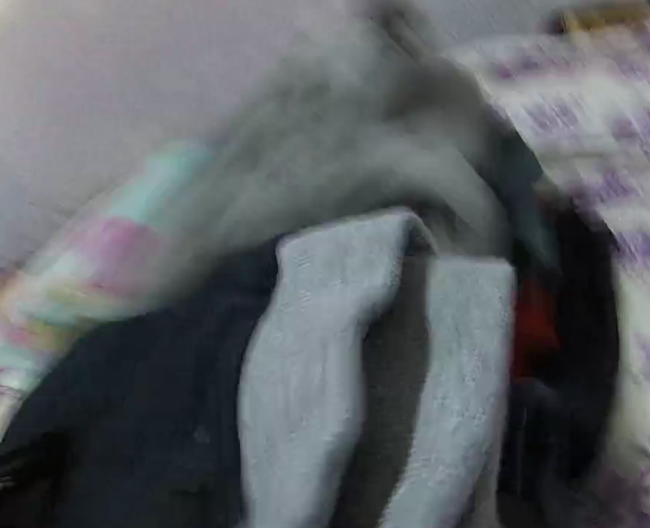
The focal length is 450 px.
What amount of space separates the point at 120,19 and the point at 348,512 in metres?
0.755

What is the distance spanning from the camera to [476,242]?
149 mm

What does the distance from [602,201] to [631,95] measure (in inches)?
4.94

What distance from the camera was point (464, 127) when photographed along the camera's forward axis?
0.195m

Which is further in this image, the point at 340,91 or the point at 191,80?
the point at 191,80

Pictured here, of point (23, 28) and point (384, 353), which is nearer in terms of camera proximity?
point (384, 353)

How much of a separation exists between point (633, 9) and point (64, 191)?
0.984m

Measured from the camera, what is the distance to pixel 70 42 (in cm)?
62.5

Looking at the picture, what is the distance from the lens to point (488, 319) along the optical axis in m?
0.088

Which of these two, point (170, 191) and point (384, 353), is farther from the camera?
point (170, 191)

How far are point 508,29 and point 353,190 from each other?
0.391 meters

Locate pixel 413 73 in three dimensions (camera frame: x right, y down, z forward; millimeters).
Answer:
(35, -81, 175)

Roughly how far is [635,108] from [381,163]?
303 millimetres

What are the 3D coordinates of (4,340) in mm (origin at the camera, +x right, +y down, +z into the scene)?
(-415, 77, 470)

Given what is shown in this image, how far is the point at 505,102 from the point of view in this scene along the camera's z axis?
0.391 m

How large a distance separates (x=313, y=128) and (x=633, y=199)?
0.811ft

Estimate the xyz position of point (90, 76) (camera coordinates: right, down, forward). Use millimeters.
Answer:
(-400, -339, 659)

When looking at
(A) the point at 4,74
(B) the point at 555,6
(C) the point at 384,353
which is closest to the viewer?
(C) the point at 384,353

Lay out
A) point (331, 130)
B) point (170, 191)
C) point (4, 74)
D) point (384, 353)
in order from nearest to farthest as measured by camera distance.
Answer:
point (384, 353) → point (331, 130) → point (170, 191) → point (4, 74)

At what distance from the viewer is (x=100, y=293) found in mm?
456

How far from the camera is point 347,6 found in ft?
1.605

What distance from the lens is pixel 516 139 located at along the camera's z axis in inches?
8.60

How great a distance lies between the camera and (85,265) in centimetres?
48.0
